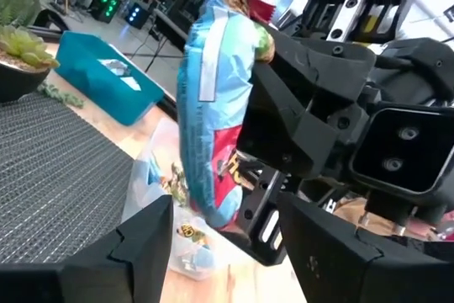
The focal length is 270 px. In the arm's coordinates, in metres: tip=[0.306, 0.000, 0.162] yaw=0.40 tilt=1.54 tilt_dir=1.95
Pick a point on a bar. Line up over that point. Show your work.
Bar: pixel (213, 119)
Going straight down, the gripper lands at: (224, 201)
Gap right in the image ≈ -0.027 m
Gap up in the image ≈ -0.007 m (measured in the arm's xy plane; from this camera angle, the point appears above the landing spot)
Image right, in the arm's axes = (cos(yaw), sin(yaw)) = (cos(0.40), sin(0.40)) = (0.921, 0.389)
Image up, in the arm's axes = (-sin(yaw), cos(yaw)) = (-0.389, 0.921)
Move = gap right * image right + gap up * image up = -0.027 * (0.921, 0.389) + (-0.007) * (-0.389, 0.921) = (-0.022, -0.017) m
New position = tip + move = (0.306, 0.000) + (-0.022, -0.017) = (0.284, -0.017) m
Distance to move = sqrt((-0.022)^2 + (-0.017)^2) = 0.028 m
Lined up before moving (within 0.02 m)? 0.028 >= 0.02, so no
